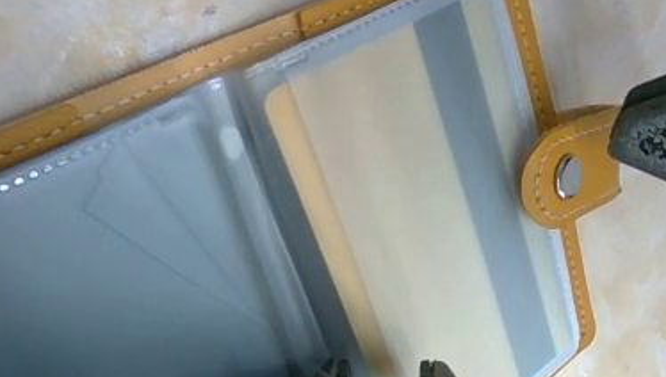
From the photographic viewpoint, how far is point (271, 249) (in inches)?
5.46

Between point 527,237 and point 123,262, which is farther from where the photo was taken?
point 527,237

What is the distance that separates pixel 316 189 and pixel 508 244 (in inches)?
2.16

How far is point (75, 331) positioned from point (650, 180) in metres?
0.161

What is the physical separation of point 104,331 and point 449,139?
78 mm

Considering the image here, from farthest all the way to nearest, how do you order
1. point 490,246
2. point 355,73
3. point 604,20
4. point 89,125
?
1. point 604,20
2. point 490,246
3. point 355,73
4. point 89,125

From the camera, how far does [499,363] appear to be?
17.3 cm

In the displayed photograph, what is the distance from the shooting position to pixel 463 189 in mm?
163

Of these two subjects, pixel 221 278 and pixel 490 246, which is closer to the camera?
pixel 221 278

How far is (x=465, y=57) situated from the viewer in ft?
0.526

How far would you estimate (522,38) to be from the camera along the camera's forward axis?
0.567ft

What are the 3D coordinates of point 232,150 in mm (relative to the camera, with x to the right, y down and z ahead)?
(-17, -6, 134)

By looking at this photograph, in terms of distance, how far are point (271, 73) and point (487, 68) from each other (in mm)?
52

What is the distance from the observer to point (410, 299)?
0.156 m

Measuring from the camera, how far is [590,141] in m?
0.178

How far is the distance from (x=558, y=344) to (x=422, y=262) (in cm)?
5.2

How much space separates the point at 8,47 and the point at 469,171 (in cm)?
9.0

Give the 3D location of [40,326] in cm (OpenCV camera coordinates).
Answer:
(-4.4, 2.1, 11.7)

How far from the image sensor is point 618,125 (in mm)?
155

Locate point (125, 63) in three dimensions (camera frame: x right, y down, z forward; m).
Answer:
(-0.033, -0.020, 0.128)

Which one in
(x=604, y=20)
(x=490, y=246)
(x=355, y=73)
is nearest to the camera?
(x=355, y=73)

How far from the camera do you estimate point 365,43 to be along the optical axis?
0.478 feet
